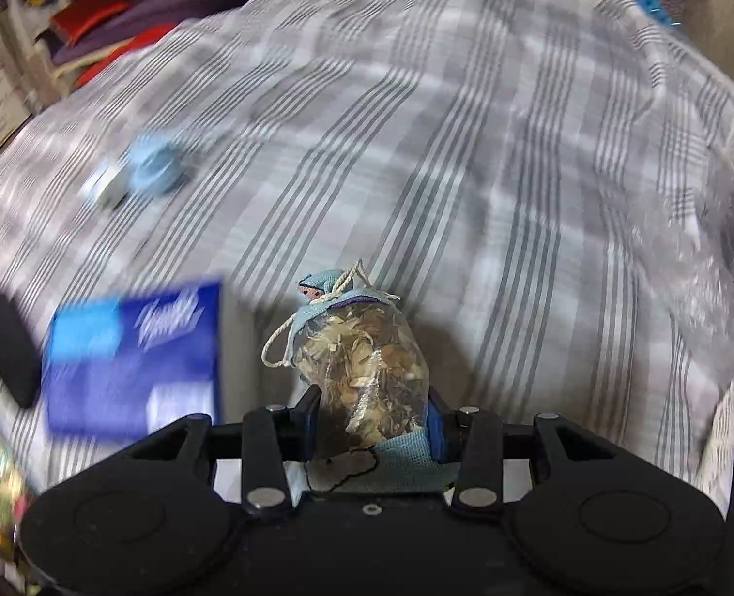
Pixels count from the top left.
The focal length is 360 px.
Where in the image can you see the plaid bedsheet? (486, 180)
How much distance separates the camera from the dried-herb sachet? Looks like 5.0 inches.
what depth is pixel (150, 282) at It's roughly 10.3 inches from the lens.
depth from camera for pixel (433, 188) Pixel (433, 188) sits about 11.5 inches away.
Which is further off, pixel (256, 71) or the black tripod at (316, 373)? There isn't a black tripod in this view.
